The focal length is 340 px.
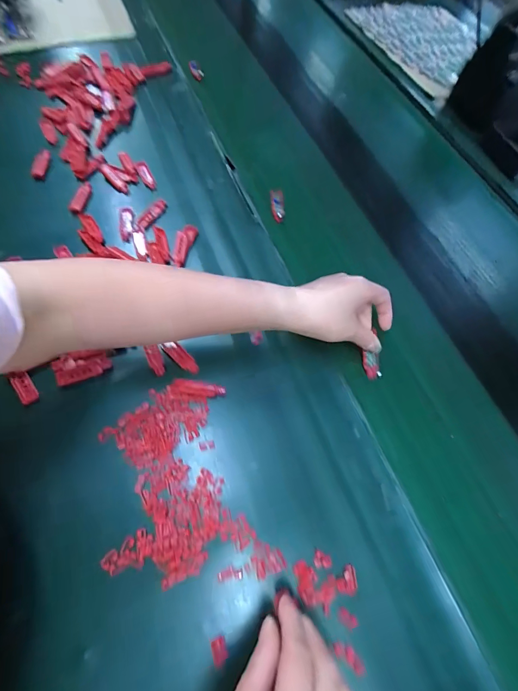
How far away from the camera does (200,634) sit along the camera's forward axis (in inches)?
11.17

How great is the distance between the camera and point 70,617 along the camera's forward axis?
276 millimetres

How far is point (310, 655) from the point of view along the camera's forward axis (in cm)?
21.4

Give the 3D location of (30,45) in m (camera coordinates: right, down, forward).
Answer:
(-0.438, -0.575, 0.647)

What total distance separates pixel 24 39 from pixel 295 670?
1.009 metres

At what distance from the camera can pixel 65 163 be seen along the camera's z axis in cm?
49.7

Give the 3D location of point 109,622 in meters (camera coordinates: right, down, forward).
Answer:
(-0.124, 0.230, 0.279)

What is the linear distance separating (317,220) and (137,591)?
91.0cm

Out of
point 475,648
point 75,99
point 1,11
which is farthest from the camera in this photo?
point 1,11

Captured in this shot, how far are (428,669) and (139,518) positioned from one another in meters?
0.275

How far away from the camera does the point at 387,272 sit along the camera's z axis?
3.430 ft

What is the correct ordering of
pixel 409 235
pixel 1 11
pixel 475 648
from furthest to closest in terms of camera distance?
pixel 409 235 → pixel 1 11 → pixel 475 648

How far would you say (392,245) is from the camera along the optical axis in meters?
1.034

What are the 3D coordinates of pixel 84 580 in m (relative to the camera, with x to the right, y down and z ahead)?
(-0.150, 0.202, 0.290)

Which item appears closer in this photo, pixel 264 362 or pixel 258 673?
pixel 258 673

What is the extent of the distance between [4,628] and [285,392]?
0.316 meters

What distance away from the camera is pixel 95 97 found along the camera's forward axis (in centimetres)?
56.7

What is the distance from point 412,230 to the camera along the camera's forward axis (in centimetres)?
100.7

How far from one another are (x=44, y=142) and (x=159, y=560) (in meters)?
0.587

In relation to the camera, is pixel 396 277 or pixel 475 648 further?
pixel 396 277

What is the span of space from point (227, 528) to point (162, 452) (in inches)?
3.63

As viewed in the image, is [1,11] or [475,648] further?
[1,11]

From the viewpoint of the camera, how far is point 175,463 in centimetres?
32.5
